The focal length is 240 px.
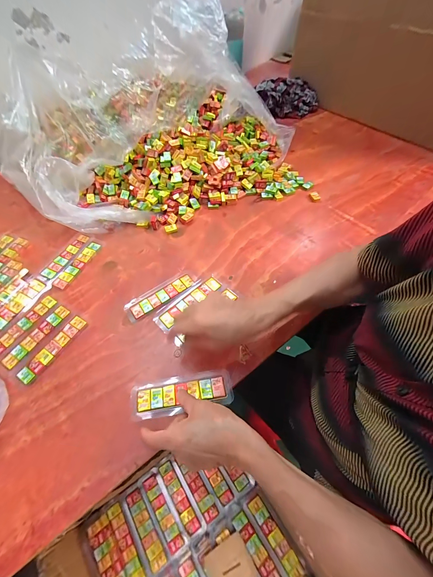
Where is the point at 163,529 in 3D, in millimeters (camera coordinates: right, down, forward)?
(-99, 447, 432)

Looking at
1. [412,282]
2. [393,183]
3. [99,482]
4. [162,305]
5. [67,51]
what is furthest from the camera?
[67,51]

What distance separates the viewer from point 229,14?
682 millimetres

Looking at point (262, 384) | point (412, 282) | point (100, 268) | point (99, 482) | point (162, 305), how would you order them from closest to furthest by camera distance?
point (412, 282)
point (99, 482)
point (162, 305)
point (100, 268)
point (262, 384)

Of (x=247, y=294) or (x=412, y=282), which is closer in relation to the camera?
(x=412, y=282)

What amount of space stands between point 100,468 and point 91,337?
18.5cm

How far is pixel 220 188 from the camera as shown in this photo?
0.566 m

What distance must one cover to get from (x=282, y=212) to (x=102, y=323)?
437 mm

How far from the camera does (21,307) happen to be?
0.414m

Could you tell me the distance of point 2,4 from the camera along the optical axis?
52.7cm

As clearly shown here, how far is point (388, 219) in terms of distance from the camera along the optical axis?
1.704 ft

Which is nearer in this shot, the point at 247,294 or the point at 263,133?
the point at 247,294

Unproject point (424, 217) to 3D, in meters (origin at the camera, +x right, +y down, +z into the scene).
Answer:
(0.207, -0.071, 0.249)

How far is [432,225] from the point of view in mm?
241

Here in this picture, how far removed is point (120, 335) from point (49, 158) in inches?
15.18

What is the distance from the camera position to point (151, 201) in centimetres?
53.3

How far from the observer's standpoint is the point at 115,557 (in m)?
0.404

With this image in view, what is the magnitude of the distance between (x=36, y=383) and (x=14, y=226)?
414mm

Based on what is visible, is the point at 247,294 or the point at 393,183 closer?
the point at 247,294

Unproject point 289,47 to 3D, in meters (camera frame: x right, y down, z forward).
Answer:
(0.368, -1.242, 1.251)

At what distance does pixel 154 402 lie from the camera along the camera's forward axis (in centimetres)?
31.8

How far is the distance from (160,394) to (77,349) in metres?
0.164

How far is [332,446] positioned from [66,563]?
0.462 meters
